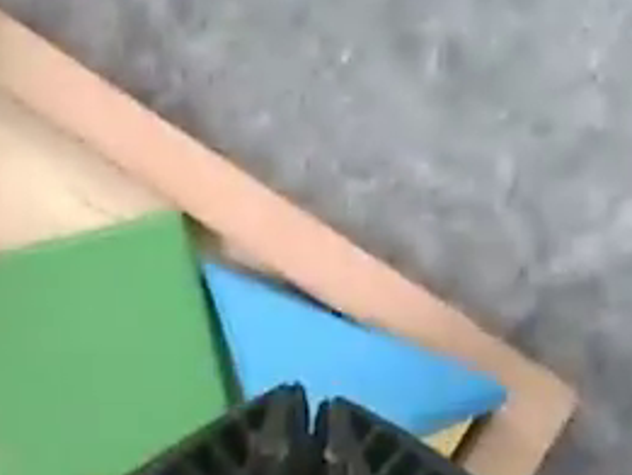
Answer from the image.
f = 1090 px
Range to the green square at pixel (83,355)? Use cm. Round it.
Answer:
16 cm
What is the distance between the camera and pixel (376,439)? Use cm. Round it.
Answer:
12 cm
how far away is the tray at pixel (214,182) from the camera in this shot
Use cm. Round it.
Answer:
17 cm
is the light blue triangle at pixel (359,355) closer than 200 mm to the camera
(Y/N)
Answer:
Y
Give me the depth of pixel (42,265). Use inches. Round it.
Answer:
6 in
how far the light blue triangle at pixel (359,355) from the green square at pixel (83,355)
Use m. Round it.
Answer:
0.04 m
